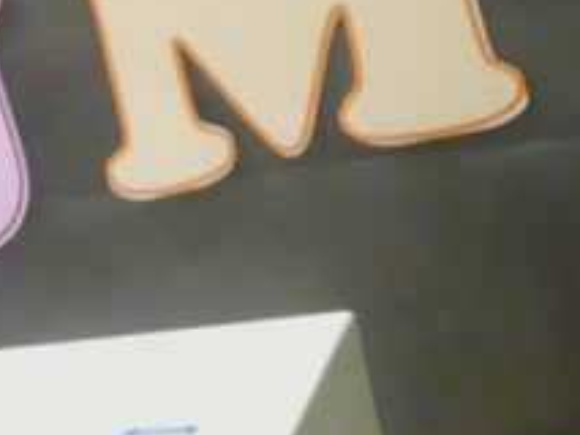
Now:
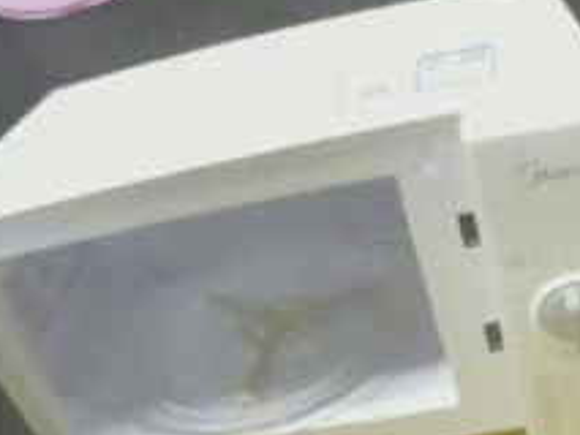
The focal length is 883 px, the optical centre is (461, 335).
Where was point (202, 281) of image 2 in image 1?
out of view
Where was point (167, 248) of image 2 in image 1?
out of view
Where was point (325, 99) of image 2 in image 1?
out of view
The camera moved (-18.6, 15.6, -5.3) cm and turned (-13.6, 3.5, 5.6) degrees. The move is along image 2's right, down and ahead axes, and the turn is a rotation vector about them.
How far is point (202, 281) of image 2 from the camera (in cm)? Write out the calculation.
Match in image 1: out of view, so can't triangulate
Depth ≈ 73.0 cm
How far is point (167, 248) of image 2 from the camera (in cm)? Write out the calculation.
Match in image 1: out of view, so can't triangulate
Depth ≈ 74.0 cm
